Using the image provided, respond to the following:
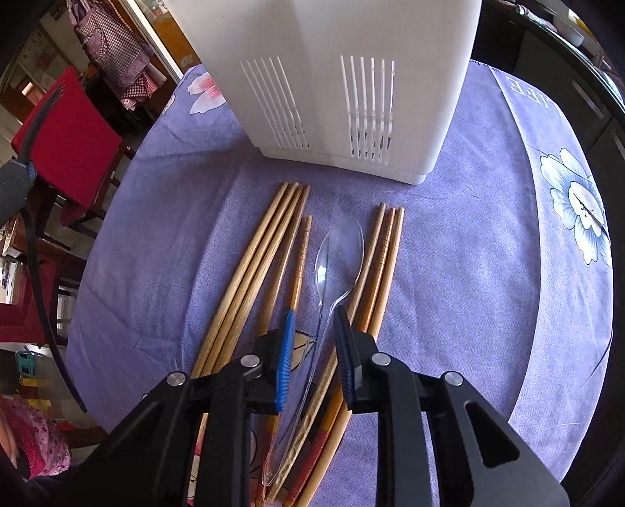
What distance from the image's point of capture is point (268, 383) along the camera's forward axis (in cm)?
7.0

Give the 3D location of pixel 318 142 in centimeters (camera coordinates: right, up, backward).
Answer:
(0.5, 7.5, -14.3)

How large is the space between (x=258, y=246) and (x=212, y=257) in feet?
0.124

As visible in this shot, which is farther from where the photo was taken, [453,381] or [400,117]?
[400,117]

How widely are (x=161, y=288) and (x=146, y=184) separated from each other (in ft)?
0.436

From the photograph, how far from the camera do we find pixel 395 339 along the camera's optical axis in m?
0.129

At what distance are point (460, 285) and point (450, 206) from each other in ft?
0.184

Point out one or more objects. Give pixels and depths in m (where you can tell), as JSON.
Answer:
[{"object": "purple flowered tablecloth", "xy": [488, 273], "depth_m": 0.127}, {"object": "clear plastic spoon", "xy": [340, 250]}, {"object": "red chair", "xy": [66, 129]}, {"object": "caddy", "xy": [344, 78], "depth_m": 0.087}]

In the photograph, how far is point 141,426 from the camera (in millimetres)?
44

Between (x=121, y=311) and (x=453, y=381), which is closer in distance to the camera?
(x=453, y=381)

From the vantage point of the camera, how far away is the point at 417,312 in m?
0.131

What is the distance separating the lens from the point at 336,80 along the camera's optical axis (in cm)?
8.9

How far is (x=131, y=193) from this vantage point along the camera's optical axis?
21.9 centimetres

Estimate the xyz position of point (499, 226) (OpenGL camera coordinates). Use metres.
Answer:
(0.135, 0.022, -0.133)

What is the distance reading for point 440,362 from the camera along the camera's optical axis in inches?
4.68

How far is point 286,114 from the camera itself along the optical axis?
0.409 ft
